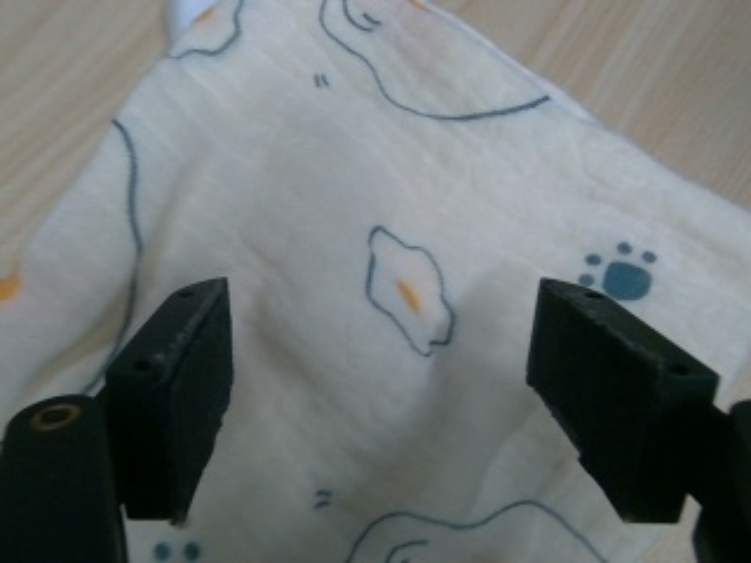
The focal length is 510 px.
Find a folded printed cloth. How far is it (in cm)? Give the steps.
Position in the image: (393, 235)
Opposite edges: (94, 156), (592, 483)
Size in the image = √((592 − 94)² + (483 − 156)²) = 596 px
Physical size ≈ 14.9 cm
Distance from the camera = focal length × physical size ÷ size in the image = 510 × 14.9 ÷ 596 = 12.8 cm
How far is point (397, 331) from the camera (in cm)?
12.6
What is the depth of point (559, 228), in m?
0.136
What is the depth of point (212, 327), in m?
0.086
